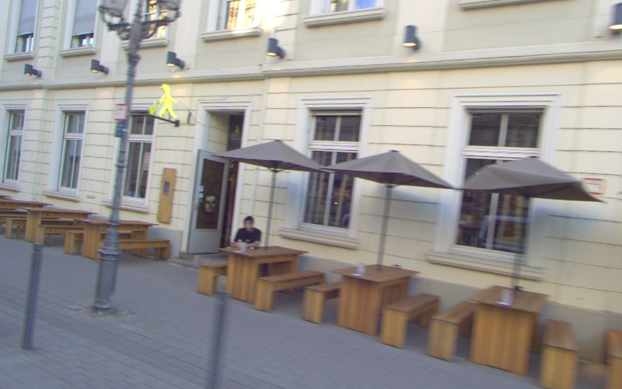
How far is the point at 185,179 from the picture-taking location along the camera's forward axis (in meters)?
10.4

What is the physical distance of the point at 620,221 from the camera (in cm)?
563

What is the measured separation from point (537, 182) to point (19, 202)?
503 inches

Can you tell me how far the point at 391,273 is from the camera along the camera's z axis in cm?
646

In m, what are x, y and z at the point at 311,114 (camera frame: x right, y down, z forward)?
(0.04, -1.46, 8.66)

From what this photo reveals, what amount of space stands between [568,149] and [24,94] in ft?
49.2

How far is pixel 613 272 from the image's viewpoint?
5611 millimetres

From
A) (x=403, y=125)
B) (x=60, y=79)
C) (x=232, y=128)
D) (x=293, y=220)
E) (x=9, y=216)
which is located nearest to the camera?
(x=403, y=125)

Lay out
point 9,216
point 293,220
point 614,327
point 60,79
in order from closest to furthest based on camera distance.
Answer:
point 614,327 → point 293,220 → point 9,216 → point 60,79

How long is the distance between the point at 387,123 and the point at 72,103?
981 centimetres

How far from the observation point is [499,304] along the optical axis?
4.80 meters

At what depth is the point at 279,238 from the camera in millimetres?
8646

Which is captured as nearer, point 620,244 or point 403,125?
point 620,244

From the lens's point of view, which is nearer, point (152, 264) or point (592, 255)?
point (592, 255)

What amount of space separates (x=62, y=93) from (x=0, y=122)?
3260 mm

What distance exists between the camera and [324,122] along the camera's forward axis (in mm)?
9030

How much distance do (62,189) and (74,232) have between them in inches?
125

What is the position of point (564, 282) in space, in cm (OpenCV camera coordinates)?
(351, 116, 582)

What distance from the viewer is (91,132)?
12.6 metres

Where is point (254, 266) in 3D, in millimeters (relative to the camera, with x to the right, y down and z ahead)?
(-875, 1080, 6989)

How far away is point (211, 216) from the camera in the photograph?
34.4ft

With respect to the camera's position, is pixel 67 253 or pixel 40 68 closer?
pixel 67 253

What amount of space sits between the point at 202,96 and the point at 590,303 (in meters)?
8.53
